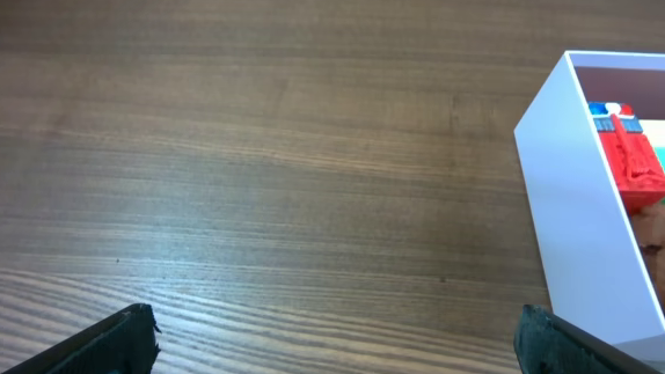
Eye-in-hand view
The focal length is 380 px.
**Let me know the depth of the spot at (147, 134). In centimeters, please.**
34.6 centimeters

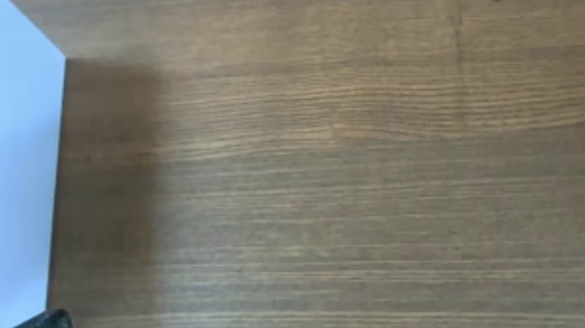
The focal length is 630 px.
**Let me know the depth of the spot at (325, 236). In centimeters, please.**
33.3 centimeters

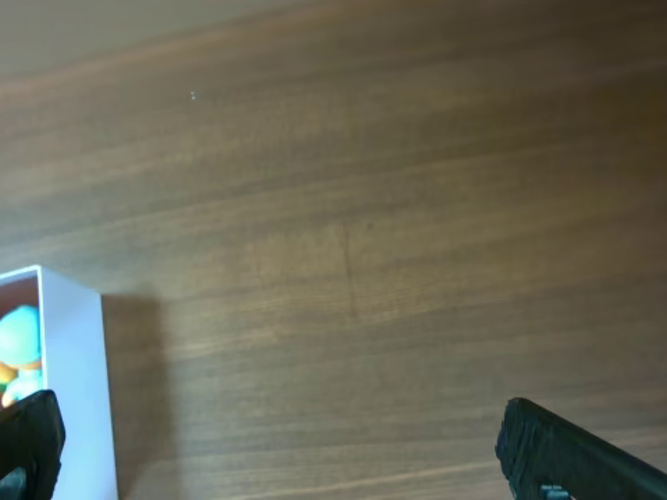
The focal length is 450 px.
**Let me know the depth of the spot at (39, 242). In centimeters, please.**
44.3 centimeters

